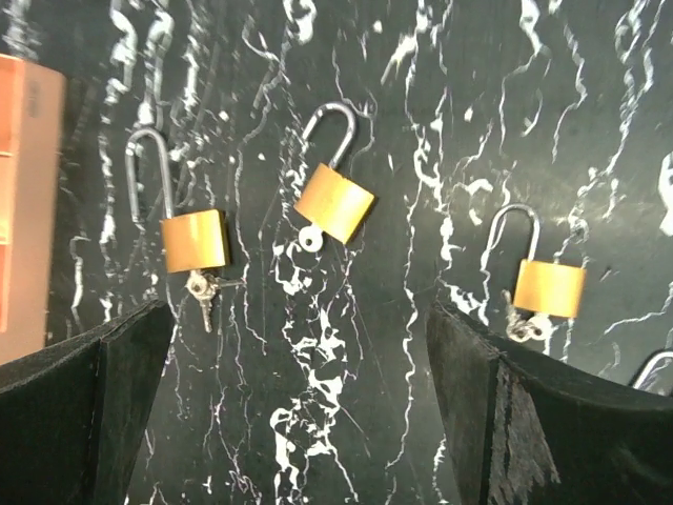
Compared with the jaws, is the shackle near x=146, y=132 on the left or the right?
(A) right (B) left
B
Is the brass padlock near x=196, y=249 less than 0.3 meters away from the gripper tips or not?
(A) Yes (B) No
A
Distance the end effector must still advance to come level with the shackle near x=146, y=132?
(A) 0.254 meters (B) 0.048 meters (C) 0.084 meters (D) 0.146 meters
A
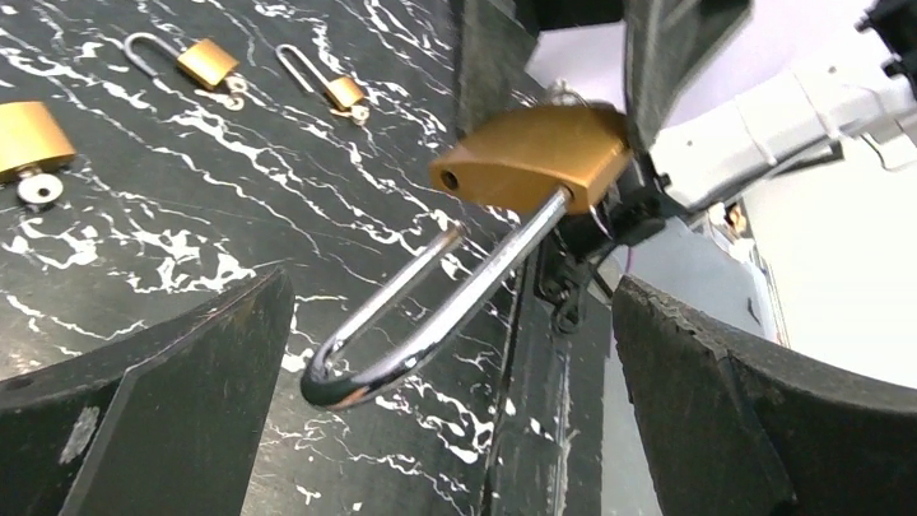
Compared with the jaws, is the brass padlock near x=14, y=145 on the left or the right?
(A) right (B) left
B
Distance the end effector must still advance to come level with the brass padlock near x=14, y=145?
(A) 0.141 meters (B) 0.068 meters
A
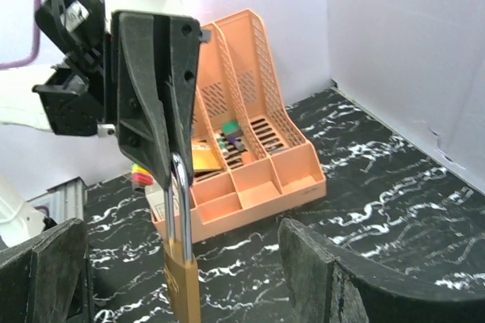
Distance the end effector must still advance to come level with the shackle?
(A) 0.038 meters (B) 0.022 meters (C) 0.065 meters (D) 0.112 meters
C
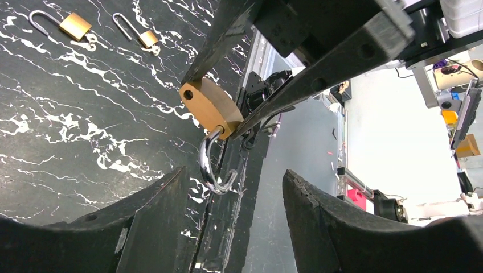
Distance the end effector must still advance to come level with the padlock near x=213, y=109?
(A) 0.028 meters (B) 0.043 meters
B
